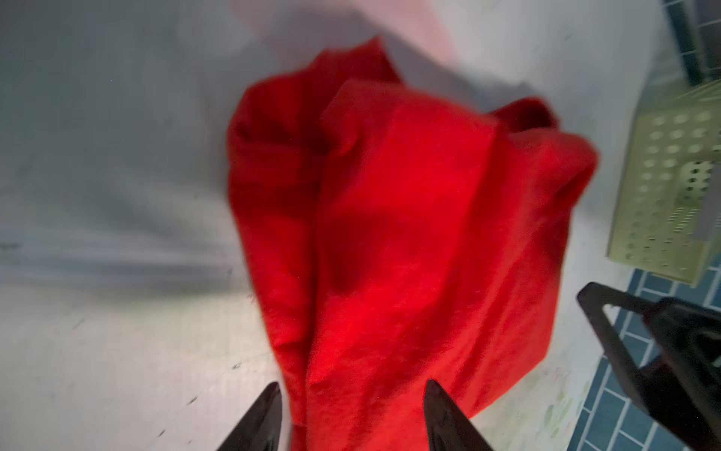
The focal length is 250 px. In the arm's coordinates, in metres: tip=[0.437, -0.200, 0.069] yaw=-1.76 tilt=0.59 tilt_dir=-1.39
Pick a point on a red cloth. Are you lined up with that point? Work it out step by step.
Red cloth: at (409, 234)
Going straight down, the gripper lands at: (317, 325)
Error right in the image ≈ 0.046 m
Error up in the image ≈ 0.040 m
Image right, in the arm's axes = (cos(yaw), sin(yaw)) = (cos(-1.76), sin(-1.76)) = (-0.188, -0.982)
Image up, in the arm's axes = (-sin(yaw), cos(yaw)) = (0.982, -0.188)
Move = error right × image right + error up × image up = 0.046 × (-0.188, -0.982) + 0.040 × (0.982, -0.188) = (0.031, -0.053) m
Goal = tip + move = (0.437, -0.200) + (0.031, -0.053) = (0.468, -0.253) m
Distance to move = √(0.031² + (-0.053)²) = 0.061 m
Lined up (within 0.02 m)? 0.061 ≥ 0.02, so no
